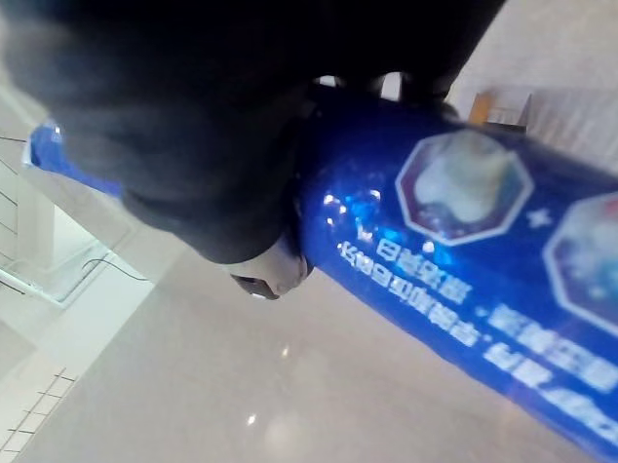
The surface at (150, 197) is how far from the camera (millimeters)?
65
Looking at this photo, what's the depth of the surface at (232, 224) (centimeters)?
7.0
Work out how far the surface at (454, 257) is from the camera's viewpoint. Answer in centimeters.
6.1
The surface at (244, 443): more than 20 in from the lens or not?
yep
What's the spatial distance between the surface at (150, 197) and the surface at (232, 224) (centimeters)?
1.9
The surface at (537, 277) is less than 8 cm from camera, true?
yep
